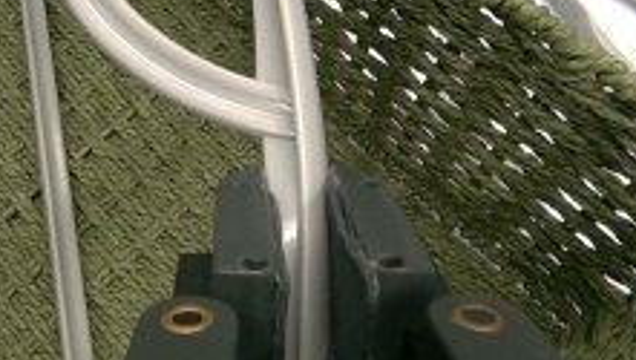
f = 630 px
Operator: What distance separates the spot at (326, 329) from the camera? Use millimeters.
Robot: 93 millimetres or so.
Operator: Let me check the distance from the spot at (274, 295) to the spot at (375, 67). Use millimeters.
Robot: ~155 millimetres
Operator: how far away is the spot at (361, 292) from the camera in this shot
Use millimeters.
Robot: The depth is 79 millimetres.
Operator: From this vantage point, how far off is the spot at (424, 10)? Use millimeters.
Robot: 184 millimetres from the camera.
